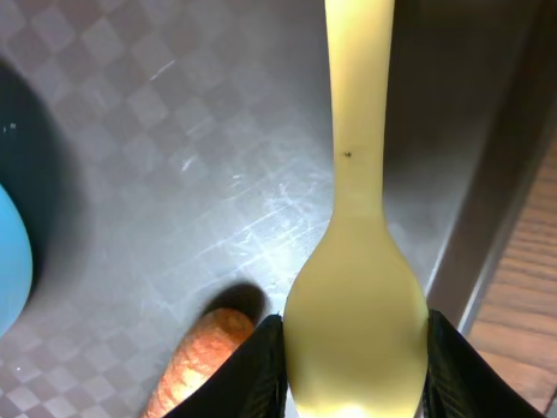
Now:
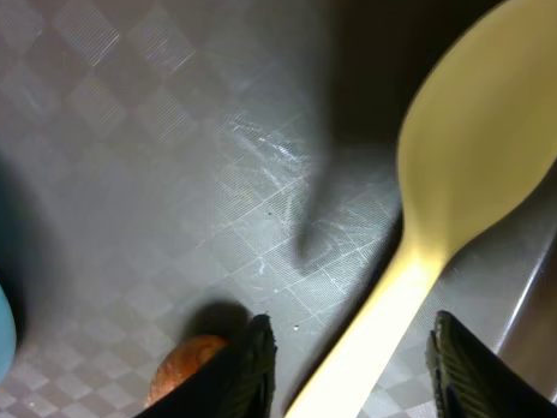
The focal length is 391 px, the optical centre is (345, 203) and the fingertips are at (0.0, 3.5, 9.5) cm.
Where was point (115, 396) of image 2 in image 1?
[102, 359]
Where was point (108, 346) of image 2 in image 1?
[109, 307]
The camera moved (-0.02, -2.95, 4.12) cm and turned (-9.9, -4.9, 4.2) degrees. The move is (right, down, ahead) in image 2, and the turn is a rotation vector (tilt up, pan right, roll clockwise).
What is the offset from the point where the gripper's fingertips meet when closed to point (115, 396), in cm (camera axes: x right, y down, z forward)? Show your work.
In image 1: (102, 359)
Lens distortion: small
With the camera's turn undone = (102, 359) rotated by (9.9, 4.9, -4.2) degrees = (166, 294)
Parallax in y = 294 - 396 = -102 px
Pixels from centre = 294 - 203 = 91 px
Depth = (focal length * move down - pixels from centre * move ahead) / parallax = (391 * (-2.95) - 91 * 4.12) / (-102) = (-1153.45 - 374.92) / (-102) = -1528.37 / (-102) = 15.0 cm
Right of the camera: about -9.0 cm
Down from the camera: about 7.6 cm
Offset = (right, down, depth) - fingertips = (-9.0, 7.6, 15.0) - (0.0, 3.5, 9.5) = (-9.0, 4.1, 5.5) cm
Between the fingers? no
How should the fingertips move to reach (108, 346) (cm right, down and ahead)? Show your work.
In image 1: (109, 307)
Lens distortion: small
With the camera's turn undone = (109, 307) rotated by (9.9, 4.9, -4.2) degrees = (164, 249)
Parallax in y = 249 - 346 = -97 px
Pixels from centre = 249 - 203 = 46 px
Depth = (focal length * move down - pixels from centre * move ahead) / parallax = (391 * (-2.95) - 46 * 4.12) / (-97) = (-1153.45 - 189.52) / (-97) = -1342.97 / (-97) = 13.8 cm
Right of the camera = (x - centre x) * depth / focal length = (108 - 345) * 13.8 / 391 = -8.4 cm
Down from the camera = (y - centre y) * depth / focal length = (346 - 203) * 13.8 / 391 = 5.0 cm
Offset = (right, down, depth) - fingertips = (-8.4, 5.0, 13.8) - (0.0, 3.5, 9.5) = (-8.4, 1.5, 4.3) cm
Between the fingers? no
